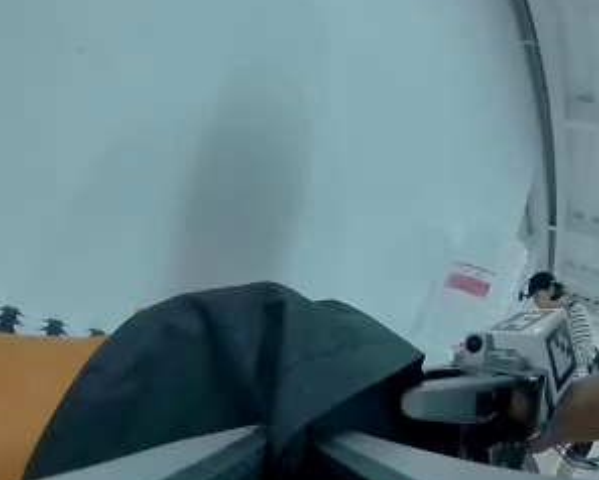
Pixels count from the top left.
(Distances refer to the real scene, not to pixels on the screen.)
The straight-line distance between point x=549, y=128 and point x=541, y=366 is 2.665m.
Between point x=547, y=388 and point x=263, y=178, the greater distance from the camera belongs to point x=263, y=178.
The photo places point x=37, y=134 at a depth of 0.311m.
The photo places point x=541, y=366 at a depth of 0.206m.
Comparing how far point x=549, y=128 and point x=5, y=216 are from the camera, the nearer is point x=5, y=216.
